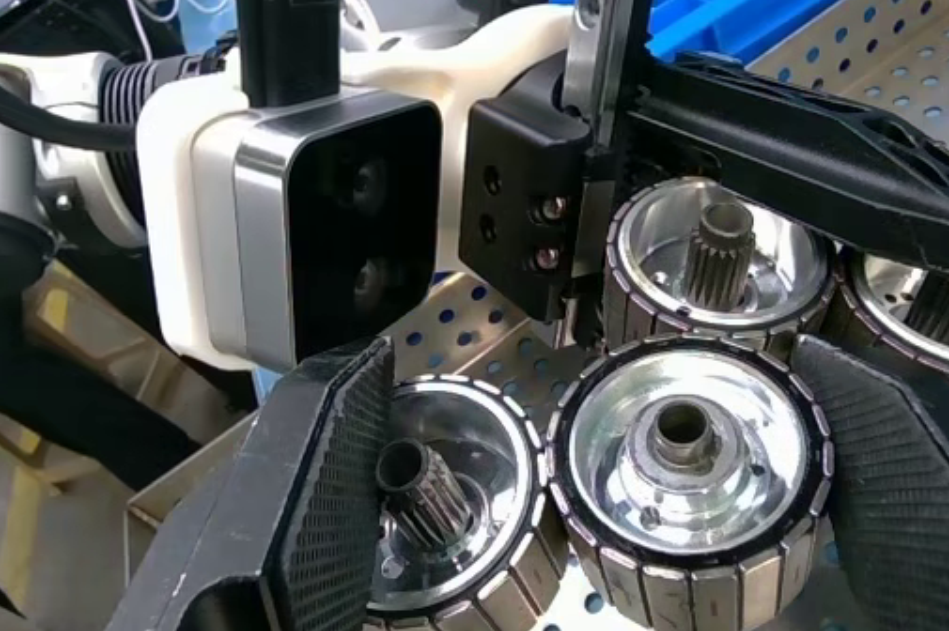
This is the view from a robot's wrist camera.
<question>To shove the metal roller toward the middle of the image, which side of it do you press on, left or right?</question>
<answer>Right.</answer>
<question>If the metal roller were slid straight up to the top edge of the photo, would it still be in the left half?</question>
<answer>No.</answer>
